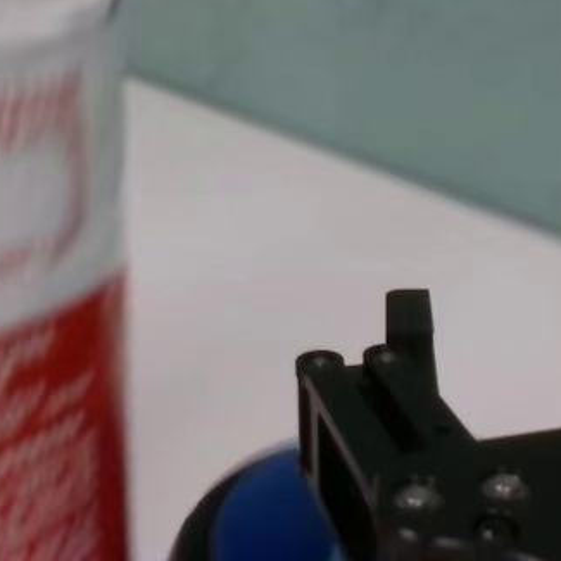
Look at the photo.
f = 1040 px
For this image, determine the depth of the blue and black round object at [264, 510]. about 183 millimetres
